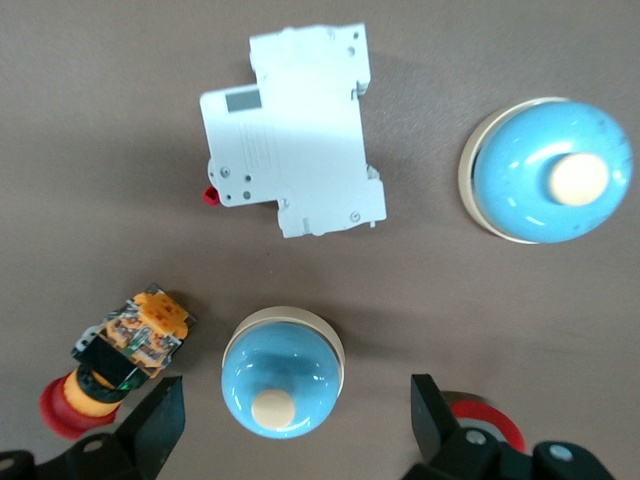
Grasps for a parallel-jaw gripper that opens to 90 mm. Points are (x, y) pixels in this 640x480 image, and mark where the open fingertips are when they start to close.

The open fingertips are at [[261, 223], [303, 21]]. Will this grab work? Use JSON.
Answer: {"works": true}

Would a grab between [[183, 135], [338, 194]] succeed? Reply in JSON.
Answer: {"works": false, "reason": "finger_hits_object"}

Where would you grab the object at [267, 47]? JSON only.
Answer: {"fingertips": [[194, 169], [381, 123]]}

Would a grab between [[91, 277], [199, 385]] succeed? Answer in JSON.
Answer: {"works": true}

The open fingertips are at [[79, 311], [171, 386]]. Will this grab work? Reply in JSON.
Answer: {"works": true}

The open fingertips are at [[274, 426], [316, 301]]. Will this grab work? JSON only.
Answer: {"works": true}

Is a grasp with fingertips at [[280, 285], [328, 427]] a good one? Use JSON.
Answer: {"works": true}

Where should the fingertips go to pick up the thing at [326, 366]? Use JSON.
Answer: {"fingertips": [[204, 342], [364, 383]]}

